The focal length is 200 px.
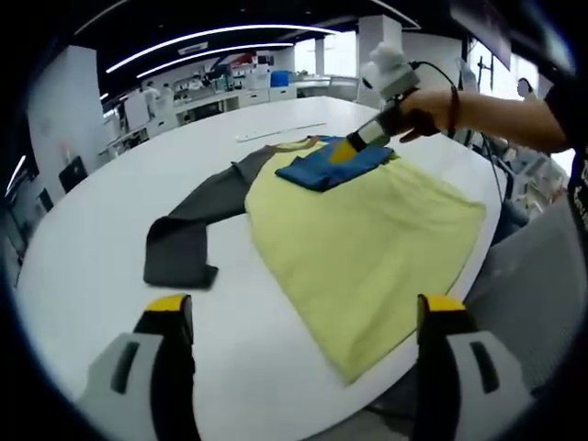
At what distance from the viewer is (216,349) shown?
5.37 inches

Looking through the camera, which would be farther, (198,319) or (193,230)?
(193,230)

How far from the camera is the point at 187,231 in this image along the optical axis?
9.43 inches

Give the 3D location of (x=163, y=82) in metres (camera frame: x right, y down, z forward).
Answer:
(-3.742, -3.696, 3.296)

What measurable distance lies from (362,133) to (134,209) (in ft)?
1.480

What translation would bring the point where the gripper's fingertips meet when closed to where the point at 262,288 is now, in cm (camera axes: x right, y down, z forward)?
(-3.8, 2.0, 6.3)

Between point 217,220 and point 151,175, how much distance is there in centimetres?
34.5

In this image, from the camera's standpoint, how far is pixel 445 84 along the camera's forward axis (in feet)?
8.509

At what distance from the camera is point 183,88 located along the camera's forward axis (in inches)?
141.43

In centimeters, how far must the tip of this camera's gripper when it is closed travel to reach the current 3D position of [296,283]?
6.7

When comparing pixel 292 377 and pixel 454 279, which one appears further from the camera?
pixel 454 279

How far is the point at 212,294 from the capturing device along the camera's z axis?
18.0 centimetres

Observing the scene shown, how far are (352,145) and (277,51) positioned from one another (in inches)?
250.62

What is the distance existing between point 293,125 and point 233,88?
202.48 inches

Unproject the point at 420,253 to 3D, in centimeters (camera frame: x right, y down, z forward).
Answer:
(14.4, 4.2, 20.4)

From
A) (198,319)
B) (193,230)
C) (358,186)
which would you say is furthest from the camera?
(358,186)

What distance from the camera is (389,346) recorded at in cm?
13.3

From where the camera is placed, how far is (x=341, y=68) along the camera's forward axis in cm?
422.0

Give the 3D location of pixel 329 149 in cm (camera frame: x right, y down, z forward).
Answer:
(6.0, -15.2, 40.7)

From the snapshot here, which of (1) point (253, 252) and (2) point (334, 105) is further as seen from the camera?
(2) point (334, 105)

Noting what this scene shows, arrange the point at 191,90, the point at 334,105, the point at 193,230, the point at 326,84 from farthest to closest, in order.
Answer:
the point at 191,90
the point at 326,84
the point at 334,105
the point at 193,230

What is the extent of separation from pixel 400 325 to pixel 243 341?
0.145 meters

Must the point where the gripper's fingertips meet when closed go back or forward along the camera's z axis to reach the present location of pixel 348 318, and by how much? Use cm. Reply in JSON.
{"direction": "forward", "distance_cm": 3.4}

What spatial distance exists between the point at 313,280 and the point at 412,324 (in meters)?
0.112

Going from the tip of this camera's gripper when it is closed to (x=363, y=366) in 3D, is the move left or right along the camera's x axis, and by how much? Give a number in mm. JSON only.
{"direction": "right", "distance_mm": 54}

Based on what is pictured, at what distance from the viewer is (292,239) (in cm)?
23.1

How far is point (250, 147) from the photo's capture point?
0.461 m
